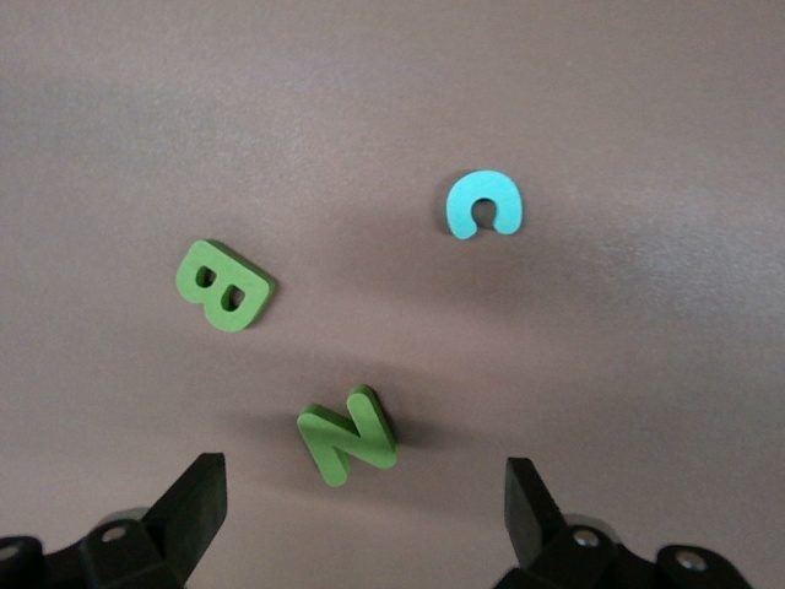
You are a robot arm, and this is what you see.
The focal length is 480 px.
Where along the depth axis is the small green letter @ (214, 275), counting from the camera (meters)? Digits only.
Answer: 0.171
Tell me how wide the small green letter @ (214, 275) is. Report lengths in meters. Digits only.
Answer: 0.032
